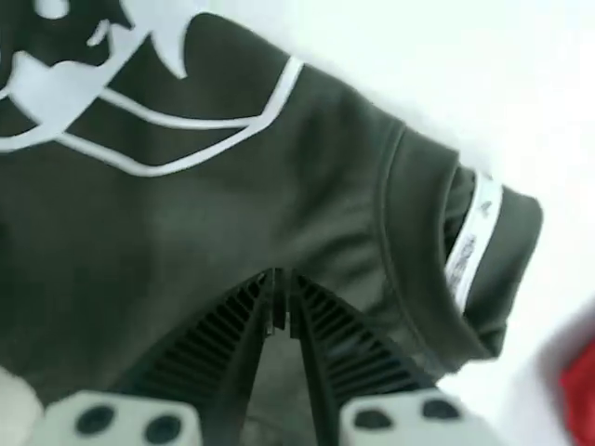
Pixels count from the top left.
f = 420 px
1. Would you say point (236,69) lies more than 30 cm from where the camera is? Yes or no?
No.
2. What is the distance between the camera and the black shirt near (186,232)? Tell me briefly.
From where the picture was taken, the black shirt near (186,232) is about 16.1 cm away.
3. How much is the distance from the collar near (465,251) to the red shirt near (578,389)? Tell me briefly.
The Euclidean distance from the collar near (465,251) to the red shirt near (578,389) measures 7.4 cm.
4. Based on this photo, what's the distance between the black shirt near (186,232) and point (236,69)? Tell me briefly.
Going straight from the black shirt near (186,232) to point (236,69) covers 6.4 cm.
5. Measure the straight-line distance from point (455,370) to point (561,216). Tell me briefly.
The segment joining point (455,370) and point (561,216) has a length of 7.7 cm.
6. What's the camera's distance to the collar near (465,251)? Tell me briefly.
Along the camera's viewing axis, the collar near (465,251) is 15.9 cm out.
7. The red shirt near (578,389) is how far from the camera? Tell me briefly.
The red shirt near (578,389) sits 16.7 cm from the camera.
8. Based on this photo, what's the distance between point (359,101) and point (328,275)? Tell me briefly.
The vector from point (359,101) to point (328,275) has a length of 6.7 cm.
